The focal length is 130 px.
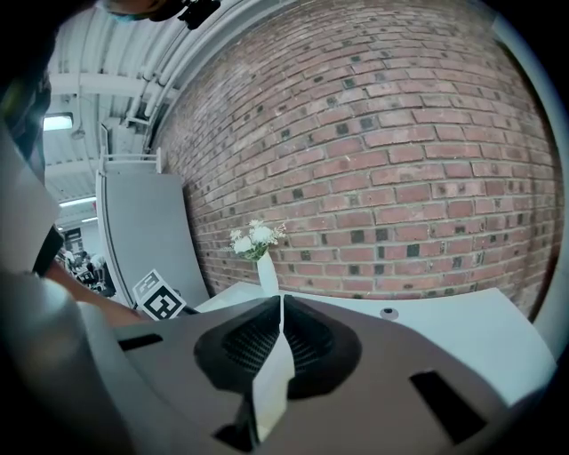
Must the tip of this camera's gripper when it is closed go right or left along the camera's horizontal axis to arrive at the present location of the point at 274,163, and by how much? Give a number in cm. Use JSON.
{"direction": "left", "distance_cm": 3.0}

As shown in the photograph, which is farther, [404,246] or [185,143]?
[185,143]

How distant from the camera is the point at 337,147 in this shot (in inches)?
14.65

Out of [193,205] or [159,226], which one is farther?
[193,205]

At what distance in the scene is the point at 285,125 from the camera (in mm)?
431

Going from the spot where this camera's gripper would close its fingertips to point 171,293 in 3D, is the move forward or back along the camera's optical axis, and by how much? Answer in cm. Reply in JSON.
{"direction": "forward", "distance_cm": 8.0}

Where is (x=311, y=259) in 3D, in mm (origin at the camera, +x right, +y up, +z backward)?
(105, -114, -494)

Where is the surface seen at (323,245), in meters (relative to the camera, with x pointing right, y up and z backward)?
(0.140, -0.059, -0.462)

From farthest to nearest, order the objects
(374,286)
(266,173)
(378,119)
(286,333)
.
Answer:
(266,173)
(374,286)
(378,119)
(286,333)

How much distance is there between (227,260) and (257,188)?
18.64 inches

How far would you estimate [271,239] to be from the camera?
0.464 metres

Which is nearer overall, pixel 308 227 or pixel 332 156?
pixel 332 156

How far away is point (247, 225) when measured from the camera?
0.616 m

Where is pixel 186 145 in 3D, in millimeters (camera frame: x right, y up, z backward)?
(-744, 641, -790)

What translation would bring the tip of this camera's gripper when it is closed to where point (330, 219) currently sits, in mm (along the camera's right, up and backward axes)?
(162, 84, -326)

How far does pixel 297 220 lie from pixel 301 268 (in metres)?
0.193

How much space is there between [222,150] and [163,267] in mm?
749

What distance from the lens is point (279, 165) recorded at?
478 millimetres

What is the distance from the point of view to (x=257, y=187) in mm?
549

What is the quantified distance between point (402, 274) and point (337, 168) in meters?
0.406

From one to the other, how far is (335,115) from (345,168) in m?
0.189

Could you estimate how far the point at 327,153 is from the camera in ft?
1.282

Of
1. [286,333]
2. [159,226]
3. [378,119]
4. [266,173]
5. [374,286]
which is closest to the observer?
[286,333]

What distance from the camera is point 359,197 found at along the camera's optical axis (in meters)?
0.375

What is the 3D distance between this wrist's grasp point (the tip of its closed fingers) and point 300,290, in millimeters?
490

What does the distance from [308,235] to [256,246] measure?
0.189 metres

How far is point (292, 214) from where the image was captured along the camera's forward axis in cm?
49.5
